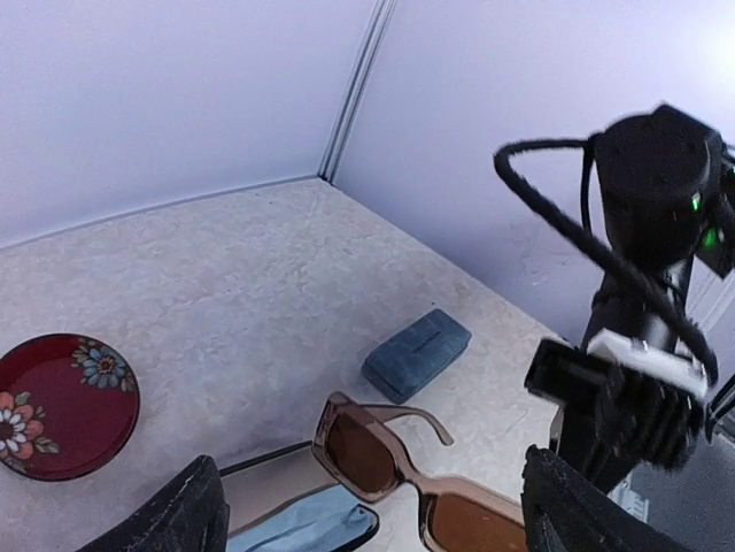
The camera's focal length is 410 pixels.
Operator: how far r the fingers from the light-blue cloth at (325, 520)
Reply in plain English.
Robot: About 23.7 cm straight-line.
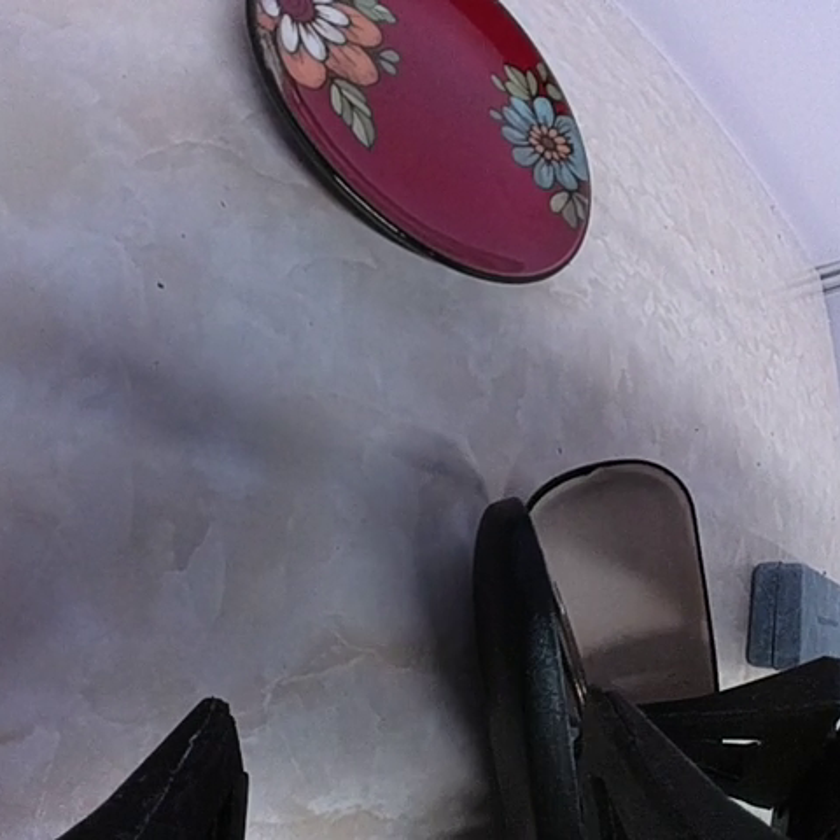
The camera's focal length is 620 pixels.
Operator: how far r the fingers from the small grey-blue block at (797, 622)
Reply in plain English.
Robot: About 31.7 cm straight-line.
